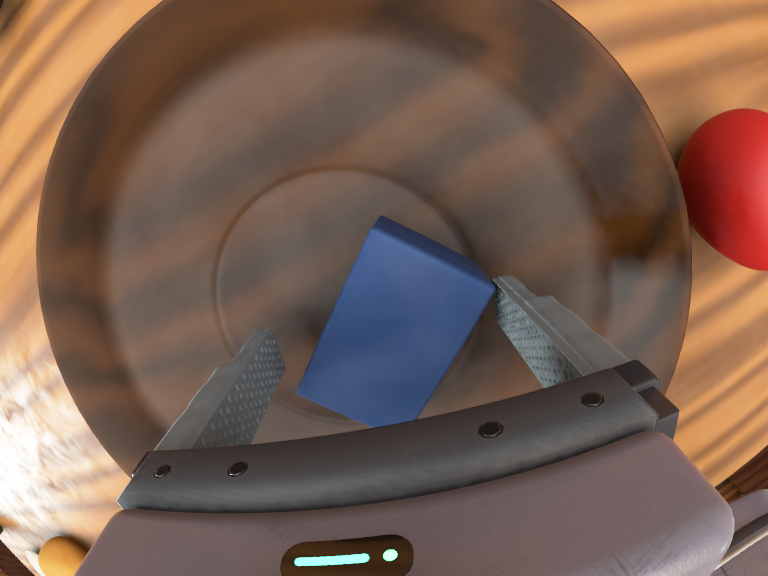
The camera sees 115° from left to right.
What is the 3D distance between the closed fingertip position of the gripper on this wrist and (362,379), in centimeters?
2.9

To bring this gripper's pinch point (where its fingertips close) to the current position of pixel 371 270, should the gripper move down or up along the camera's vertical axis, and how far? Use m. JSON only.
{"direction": "up", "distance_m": 0.026}

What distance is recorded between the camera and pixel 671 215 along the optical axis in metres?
0.138

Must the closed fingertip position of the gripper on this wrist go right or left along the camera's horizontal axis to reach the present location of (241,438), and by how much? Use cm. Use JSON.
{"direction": "left", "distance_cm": 5.3}

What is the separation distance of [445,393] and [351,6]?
0.218 meters

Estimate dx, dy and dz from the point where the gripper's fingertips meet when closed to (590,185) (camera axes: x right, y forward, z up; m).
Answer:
(0.104, -0.017, 0.070)

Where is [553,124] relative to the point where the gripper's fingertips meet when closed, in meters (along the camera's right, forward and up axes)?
(0.082, -0.024, 0.098)

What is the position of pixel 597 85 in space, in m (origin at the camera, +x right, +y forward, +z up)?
(0.092, 0.130, 0.087)

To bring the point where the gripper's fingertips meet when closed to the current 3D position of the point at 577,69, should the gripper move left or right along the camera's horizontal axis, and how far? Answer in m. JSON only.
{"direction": "right", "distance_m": 0.083}

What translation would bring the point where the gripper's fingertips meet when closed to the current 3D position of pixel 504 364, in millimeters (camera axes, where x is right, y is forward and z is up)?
(70, 28, -26)

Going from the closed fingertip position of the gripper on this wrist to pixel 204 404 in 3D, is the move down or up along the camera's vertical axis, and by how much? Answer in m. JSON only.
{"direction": "down", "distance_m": 0.022}

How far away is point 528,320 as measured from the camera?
5.11 inches

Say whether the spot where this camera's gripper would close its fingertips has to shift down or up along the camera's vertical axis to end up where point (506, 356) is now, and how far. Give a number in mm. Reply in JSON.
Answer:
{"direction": "down", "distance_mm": 21}

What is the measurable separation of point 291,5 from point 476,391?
232 mm

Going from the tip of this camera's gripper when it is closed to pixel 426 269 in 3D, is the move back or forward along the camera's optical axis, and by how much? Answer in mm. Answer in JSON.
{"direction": "back", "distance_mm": 31}

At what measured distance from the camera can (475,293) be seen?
0.155 meters

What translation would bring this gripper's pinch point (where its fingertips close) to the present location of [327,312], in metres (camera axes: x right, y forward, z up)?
(-0.033, 0.032, 0.005)

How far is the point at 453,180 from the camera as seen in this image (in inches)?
7.37

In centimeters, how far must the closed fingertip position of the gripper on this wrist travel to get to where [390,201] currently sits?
6.6

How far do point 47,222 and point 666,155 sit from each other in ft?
1.027
